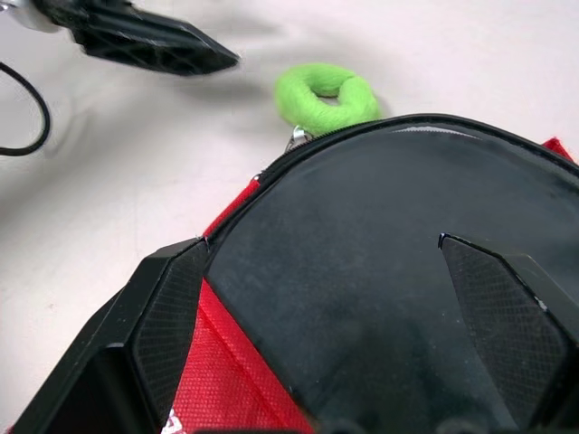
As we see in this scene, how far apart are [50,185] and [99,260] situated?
0.077m

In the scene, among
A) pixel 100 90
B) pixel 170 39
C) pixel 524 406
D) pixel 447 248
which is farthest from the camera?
pixel 100 90

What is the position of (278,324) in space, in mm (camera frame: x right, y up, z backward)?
(-3, -42, -141)

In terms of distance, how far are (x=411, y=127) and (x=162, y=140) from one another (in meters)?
0.158

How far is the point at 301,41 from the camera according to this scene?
0.915 ft

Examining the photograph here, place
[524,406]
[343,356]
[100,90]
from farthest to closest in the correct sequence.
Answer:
[100,90]
[343,356]
[524,406]

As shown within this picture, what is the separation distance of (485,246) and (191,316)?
7.3 centimetres

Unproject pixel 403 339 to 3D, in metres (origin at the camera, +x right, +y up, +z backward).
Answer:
(0.046, -0.048, -0.139)

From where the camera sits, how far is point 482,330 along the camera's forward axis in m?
0.083

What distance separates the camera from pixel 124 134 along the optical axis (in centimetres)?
24.9

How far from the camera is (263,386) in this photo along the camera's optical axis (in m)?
0.124

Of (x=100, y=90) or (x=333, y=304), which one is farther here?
(x=100, y=90)

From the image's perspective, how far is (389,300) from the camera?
0.489 ft

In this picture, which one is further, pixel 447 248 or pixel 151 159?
pixel 151 159

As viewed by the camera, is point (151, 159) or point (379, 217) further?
point (151, 159)

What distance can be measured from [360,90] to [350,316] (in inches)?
5.64

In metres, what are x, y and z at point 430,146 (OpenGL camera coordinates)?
(0.076, 0.038, -0.188)

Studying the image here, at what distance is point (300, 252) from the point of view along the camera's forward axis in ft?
0.499

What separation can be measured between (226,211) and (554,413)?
0.133 metres

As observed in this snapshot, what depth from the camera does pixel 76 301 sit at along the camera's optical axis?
0.183 metres

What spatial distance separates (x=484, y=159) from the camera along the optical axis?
0.182 metres

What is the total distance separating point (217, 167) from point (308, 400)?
0.468 ft

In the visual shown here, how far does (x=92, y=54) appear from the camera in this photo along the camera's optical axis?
8.37 inches
